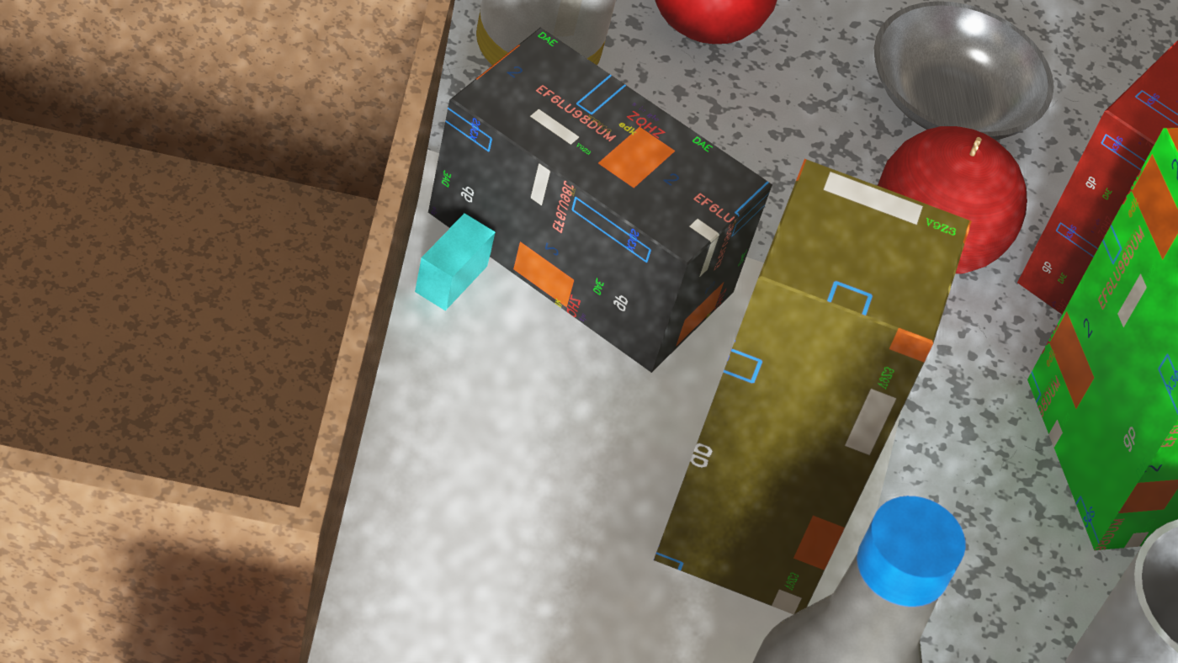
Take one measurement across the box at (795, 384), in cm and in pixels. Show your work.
Real span ~ 6.6 cm
Opposite edges: (728, 359), (894, 422)
Apparent span = sqrt((894 - 728)**2 + (422 - 359)**2) = 178 px
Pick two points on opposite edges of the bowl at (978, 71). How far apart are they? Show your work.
Real span ~ 9.1 cm
Opposite edges: (874, 55), (1053, 83)
Apparent span = sqrt((1053 - 874)**2 + (83 - 55)**2) = 181 px
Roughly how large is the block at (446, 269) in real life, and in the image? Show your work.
Real span ~ 4.2 cm
Opposite edges: (422, 296), (486, 227)
Apparent span = sqrt((486 - 422)**2 + (296 - 227)**2) = 94 px
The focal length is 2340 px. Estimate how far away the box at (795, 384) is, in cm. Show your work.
Depth = focal length * real span / apparent span = 2340 * 6.6 / 178 = 86.8 cm
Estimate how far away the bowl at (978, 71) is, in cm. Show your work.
Depth = focal length * real span / apparent span = 2340 * 9.1 / 181 = 117.6 cm
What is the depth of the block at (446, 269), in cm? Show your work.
Depth = focal length * real span / apparent span = 2340 * 4.2 / 94 = 104.6 cm
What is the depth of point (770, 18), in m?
1.20
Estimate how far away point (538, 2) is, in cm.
109.7
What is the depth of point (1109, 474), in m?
1.01
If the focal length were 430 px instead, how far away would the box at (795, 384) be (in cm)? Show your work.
Depth = focal length * real span / apparent span = 430 * 6.6 / 178 = 15.9 cm
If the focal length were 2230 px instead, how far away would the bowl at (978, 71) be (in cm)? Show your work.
Depth = focal length * real span / apparent span = 2230 * 9.1 / 181 = 112.1 cm
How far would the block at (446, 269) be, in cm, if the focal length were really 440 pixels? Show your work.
Depth = focal length * real span / apparent span = 440 * 4.2 / 94 = 19.7 cm
